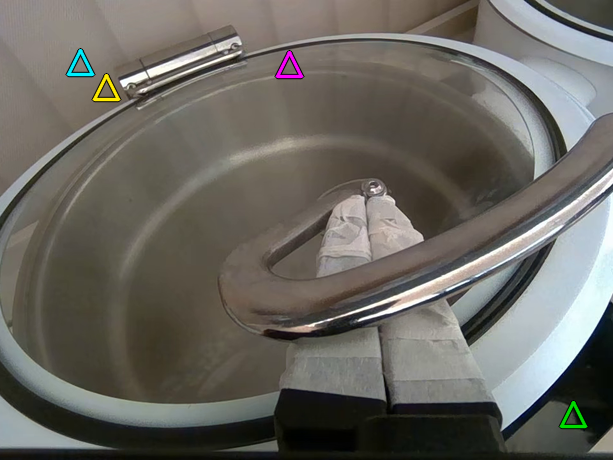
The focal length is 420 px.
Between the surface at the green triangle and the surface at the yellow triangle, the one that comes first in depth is the surface at the green triangle.
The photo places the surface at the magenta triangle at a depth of 290 mm.
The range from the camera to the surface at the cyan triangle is 305 mm.
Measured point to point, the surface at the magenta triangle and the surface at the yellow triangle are 145 mm apart.
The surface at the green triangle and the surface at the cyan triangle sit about 424 mm from each other.
